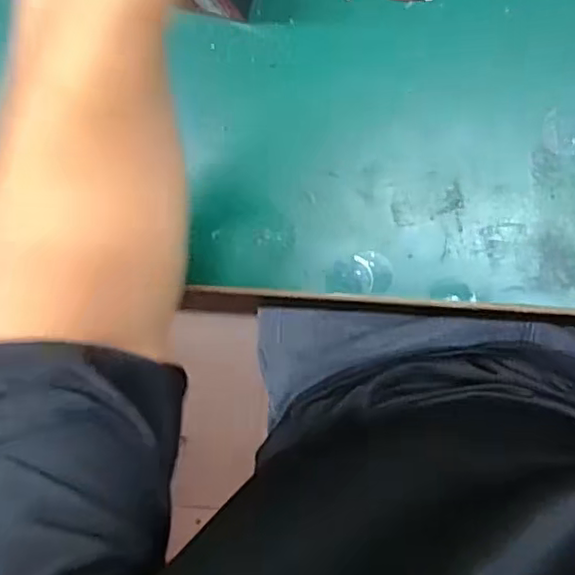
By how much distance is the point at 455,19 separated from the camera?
1.212 ft

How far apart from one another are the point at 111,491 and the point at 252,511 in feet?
0.236

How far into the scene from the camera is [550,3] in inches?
14.01

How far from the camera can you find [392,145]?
385 mm

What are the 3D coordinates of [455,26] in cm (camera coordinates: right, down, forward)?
(10.6, -16.6, 37.0)

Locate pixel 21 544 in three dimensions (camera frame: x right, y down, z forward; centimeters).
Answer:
(-9.6, 9.3, 24.8)

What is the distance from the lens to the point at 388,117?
0.383 m

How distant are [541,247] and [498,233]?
28 mm

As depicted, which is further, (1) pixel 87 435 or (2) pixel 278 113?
(2) pixel 278 113

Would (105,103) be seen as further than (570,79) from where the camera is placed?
No

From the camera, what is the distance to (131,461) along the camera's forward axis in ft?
0.979

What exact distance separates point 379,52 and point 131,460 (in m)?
0.275

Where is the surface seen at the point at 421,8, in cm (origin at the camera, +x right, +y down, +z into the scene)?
(8.5, -17.8, 37.2)

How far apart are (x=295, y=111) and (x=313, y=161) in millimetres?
35

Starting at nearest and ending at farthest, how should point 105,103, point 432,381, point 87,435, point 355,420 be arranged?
point 105,103
point 87,435
point 355,420
point 432,381

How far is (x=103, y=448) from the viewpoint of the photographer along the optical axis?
0.955 ft

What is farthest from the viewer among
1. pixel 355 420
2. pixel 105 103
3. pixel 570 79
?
pixel 355 420

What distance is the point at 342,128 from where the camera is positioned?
0.391 metres

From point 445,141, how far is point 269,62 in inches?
4.99

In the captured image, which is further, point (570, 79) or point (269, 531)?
point (570, 79)

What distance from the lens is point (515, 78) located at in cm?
36.5

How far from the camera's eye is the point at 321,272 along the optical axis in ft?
1.306

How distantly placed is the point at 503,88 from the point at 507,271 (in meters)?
0.116
